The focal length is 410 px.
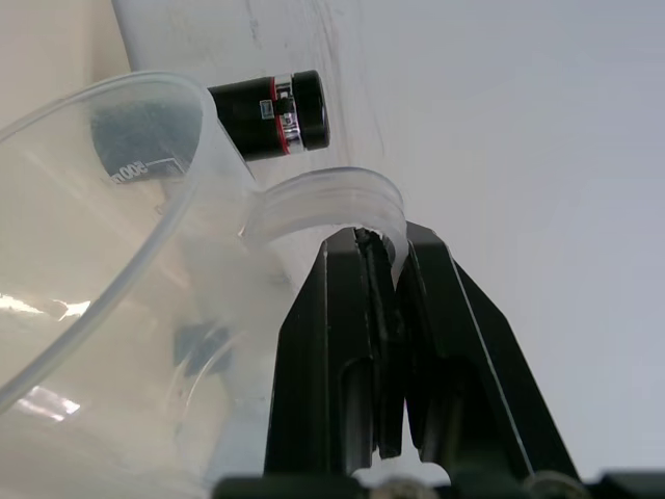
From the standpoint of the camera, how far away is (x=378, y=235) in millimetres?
77

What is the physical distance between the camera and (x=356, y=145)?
1.654 ft

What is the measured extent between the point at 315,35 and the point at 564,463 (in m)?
0.507

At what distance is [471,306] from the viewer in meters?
0.064

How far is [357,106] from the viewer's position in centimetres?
49.5

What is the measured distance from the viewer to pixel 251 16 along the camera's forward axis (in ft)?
1.565

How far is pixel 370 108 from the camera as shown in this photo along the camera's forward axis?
49.2 cm

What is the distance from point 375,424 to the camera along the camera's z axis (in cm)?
6.5

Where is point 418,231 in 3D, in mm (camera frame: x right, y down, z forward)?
(16, -3, 76)

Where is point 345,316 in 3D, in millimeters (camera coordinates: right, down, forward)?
(2, 11, 62)

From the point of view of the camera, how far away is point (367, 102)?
491 mm

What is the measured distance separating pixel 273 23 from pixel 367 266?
492 millimetres

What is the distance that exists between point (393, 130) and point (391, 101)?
34mm

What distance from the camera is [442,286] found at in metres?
0.066

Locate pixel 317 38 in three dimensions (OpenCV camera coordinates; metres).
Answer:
(-0.018, -0.244, 0.478)
